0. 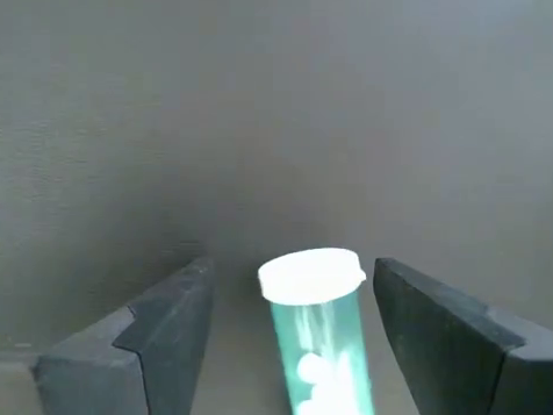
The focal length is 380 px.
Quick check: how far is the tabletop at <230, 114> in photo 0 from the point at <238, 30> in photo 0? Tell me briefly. Around 2.5cm.
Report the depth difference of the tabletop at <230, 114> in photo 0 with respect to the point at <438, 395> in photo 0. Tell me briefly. by 3.7cm
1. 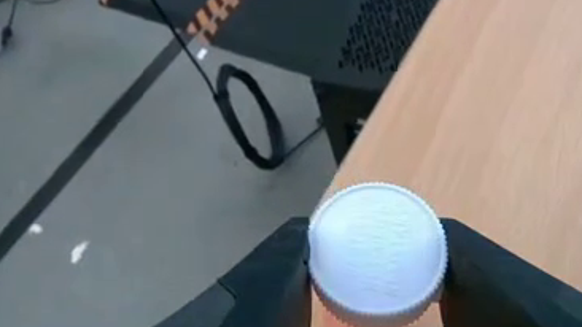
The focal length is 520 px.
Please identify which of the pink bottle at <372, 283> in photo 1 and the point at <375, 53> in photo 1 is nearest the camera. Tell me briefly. I'd say the pink bottle at <372, 283> in photo 1.
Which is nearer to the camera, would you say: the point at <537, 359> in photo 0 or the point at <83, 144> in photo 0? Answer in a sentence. The point at <537, 359> in photo 0 is closer to the camera.
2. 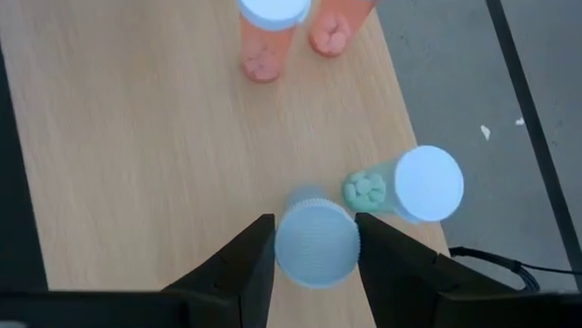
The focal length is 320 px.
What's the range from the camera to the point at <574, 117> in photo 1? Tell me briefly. Around 16.6cm.
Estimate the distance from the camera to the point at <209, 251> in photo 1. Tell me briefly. I'd estimate 130.9cm.
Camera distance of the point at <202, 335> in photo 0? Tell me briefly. About 9.3cm.
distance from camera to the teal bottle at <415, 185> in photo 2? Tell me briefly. Somewhere near 11.3cm.
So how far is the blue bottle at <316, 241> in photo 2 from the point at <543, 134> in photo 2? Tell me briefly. Just about 167.5cm.
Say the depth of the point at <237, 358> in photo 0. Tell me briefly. It's 11.3cm away.
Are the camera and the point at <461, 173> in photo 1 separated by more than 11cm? Yes
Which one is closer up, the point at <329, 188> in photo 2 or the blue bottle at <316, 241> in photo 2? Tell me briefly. The blue bottle at <316, 241> in photo 2 sits closer.
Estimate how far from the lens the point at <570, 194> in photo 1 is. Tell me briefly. It's roughly 15.2cm from the lens.
